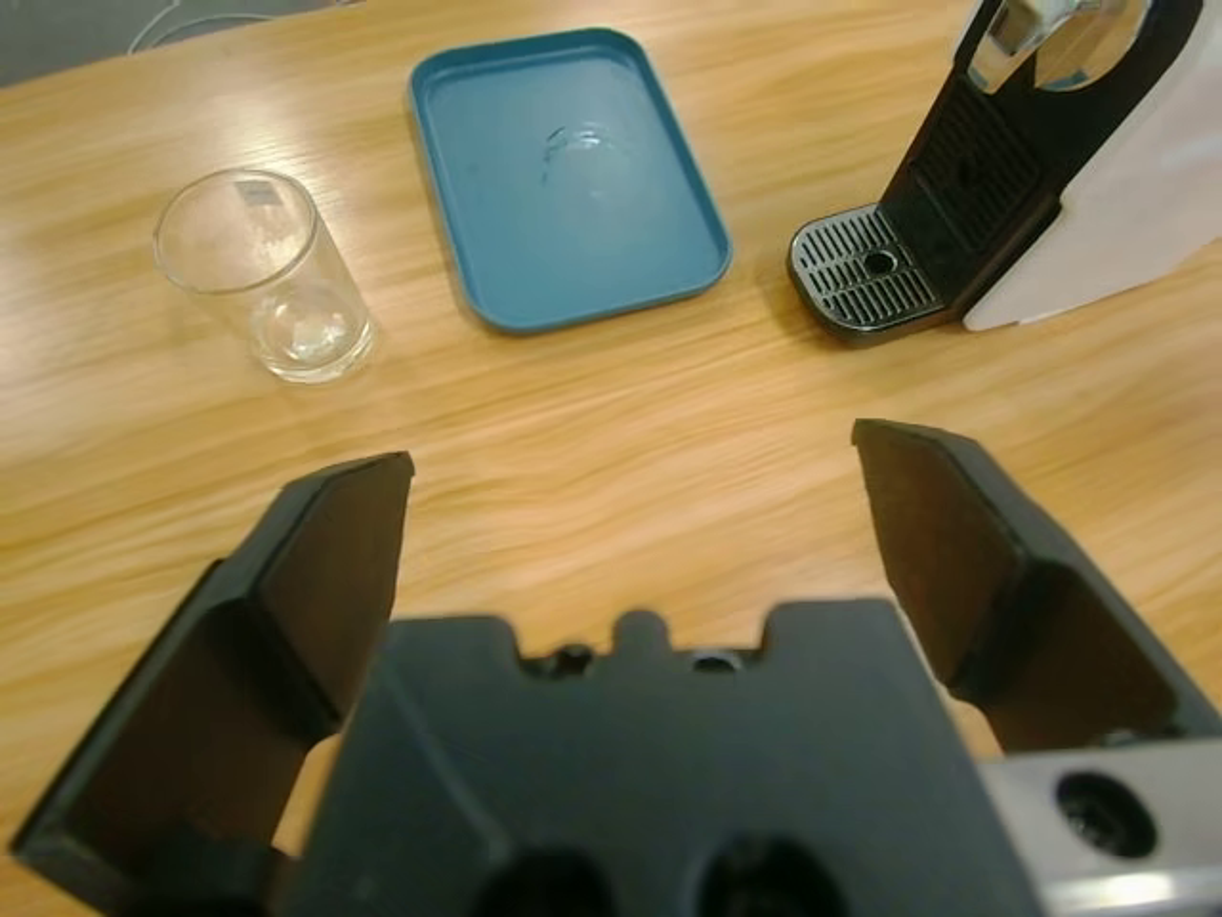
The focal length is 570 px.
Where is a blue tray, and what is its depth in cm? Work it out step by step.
Position in the image: (579, 211)
Edge pixels: (442, 208), (683, 141)
Apparent span = √((683 − 442)² + (208 − 141)²) = 250 px
True span ≈ 17.0 cm
Distance from the camera = focal length × true span / apparent span = 570 × 17.0 / 250 = 38.8 cm
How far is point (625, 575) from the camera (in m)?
0.30
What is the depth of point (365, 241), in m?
0.35
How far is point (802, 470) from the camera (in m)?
0.32
